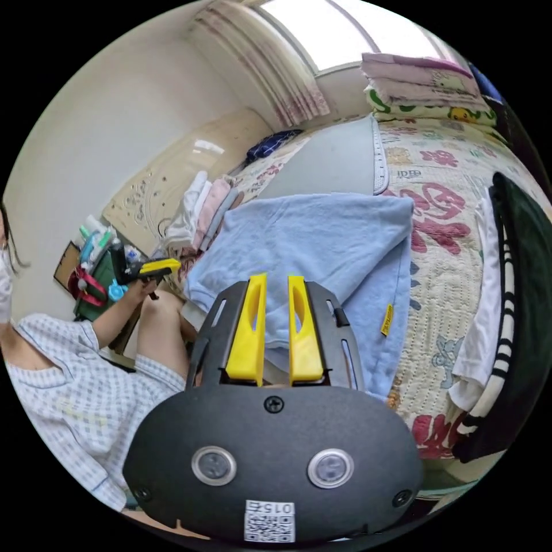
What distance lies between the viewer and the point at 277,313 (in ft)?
0.899

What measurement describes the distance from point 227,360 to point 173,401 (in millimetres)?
28

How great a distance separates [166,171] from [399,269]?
1.895 meters

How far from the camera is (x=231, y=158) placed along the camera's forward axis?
1535 millimetres

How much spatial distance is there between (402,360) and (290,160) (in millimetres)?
1101

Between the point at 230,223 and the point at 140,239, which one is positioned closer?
the point at 230,223

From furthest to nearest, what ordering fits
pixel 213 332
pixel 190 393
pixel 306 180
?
pixel 306 180
pixel 213 332
pixel 190 393

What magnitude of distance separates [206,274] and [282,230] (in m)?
0.291

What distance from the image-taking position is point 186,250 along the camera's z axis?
716mm

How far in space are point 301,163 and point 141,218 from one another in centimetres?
140.7

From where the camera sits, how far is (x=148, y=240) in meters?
1.196

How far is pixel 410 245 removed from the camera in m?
0.252

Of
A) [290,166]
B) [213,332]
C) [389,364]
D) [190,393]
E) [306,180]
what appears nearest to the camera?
[190,393]

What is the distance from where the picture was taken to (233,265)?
1.505 ft

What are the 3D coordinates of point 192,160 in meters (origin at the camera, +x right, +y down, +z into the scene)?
(-0.844, -1.249, 1.297)

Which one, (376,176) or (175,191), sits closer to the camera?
(376,176)

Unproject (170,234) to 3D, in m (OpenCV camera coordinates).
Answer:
(-0.450, -0.200, 0.612)

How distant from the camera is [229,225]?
2.032ft

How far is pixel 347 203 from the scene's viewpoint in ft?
1.082

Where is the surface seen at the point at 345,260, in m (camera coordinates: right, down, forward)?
(0.126, -0.035, 0.265)

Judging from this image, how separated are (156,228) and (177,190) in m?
0.433

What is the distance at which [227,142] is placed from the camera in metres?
1.469

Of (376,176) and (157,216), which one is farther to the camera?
(157,216)
